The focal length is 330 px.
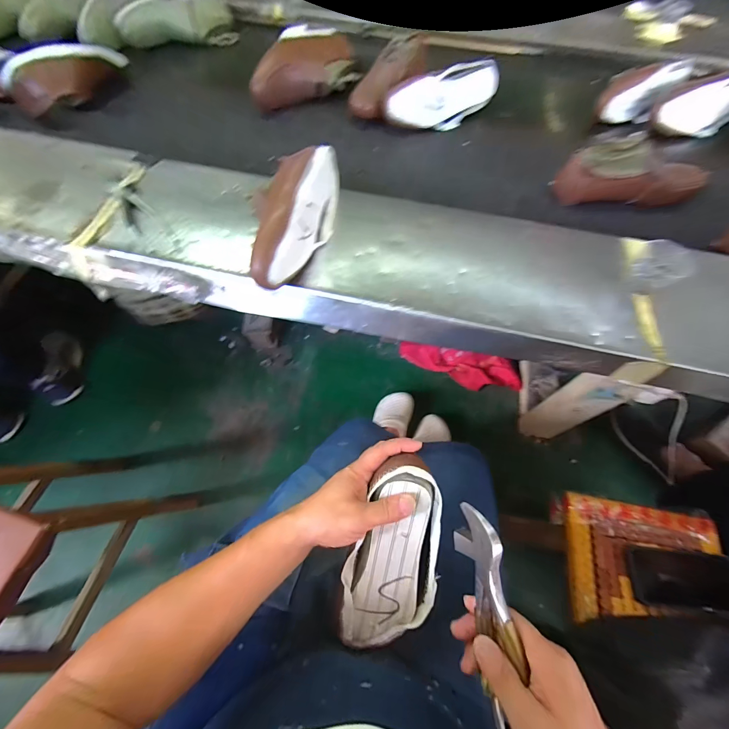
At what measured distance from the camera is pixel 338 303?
472mm

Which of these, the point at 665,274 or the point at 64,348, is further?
the point at 64,348

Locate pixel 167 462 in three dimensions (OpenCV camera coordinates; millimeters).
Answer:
(-601, 299, 1013)

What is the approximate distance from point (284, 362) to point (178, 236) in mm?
712

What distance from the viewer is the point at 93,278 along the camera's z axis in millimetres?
530

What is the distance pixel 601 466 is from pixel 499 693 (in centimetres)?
103.3

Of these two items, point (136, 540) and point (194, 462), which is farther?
point (194, 462)

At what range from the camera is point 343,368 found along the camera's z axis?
118.2 cm

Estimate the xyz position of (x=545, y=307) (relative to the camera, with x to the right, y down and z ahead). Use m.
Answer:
(0.252, -0.079, 0.462)

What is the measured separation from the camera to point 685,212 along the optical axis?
1.961 ft

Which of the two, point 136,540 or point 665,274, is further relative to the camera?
point 136,540

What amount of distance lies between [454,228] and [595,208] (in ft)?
0.974

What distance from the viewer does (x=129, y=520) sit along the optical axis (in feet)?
2.444

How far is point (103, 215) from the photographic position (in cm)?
53.7

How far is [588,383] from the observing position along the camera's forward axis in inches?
29.36

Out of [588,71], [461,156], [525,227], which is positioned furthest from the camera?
[588,71]

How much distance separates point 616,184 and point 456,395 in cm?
80.0

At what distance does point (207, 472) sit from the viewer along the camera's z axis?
1011 mm

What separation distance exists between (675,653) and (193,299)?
828mm

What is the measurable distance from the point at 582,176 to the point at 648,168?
10.6 centimetres

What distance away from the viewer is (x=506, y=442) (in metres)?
1.177

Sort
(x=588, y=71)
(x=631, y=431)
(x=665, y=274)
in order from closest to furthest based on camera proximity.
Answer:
1. (x=665, y=274)
2. (x=588, y=71)
3. (x=631, y=431)

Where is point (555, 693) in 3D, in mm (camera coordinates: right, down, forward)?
(142, 244, 247)
